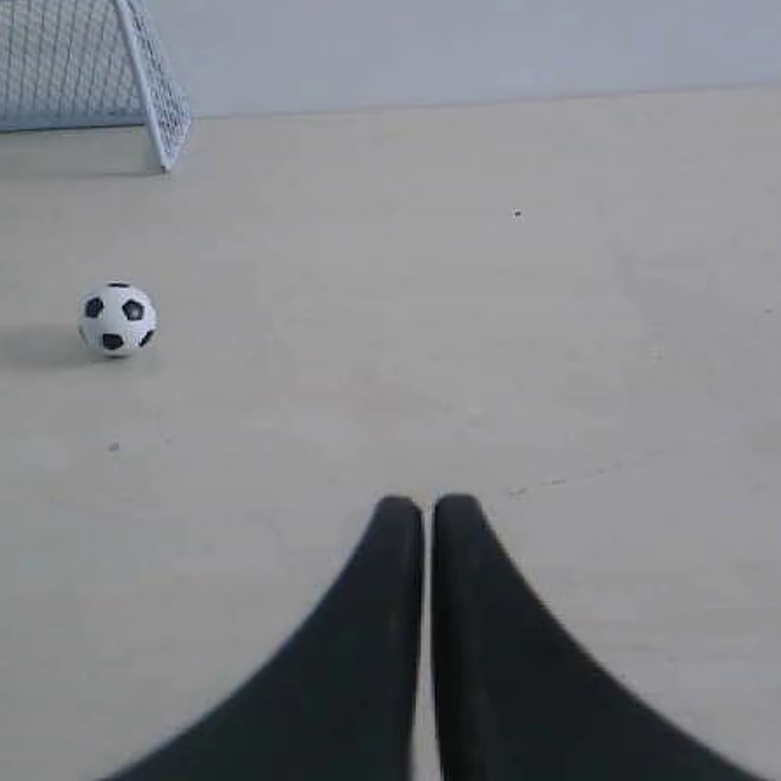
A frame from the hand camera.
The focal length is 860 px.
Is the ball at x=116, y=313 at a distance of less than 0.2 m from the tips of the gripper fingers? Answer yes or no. no
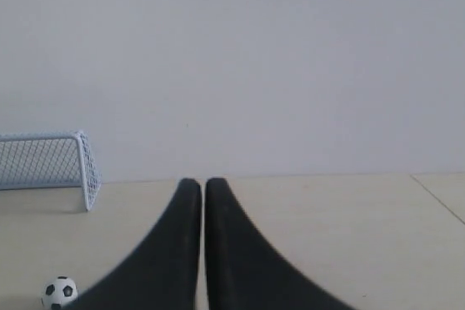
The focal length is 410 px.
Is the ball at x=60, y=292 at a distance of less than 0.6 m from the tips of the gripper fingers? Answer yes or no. yes
